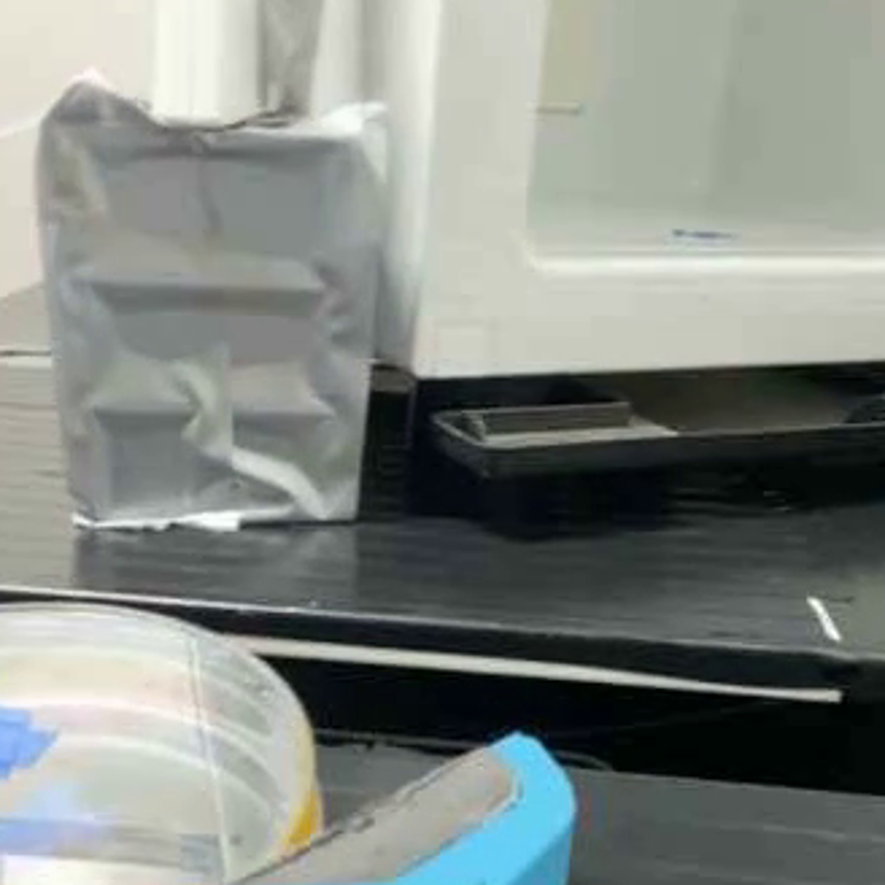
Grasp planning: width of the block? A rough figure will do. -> roughly 9 cm
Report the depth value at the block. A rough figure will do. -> About 34 cm.
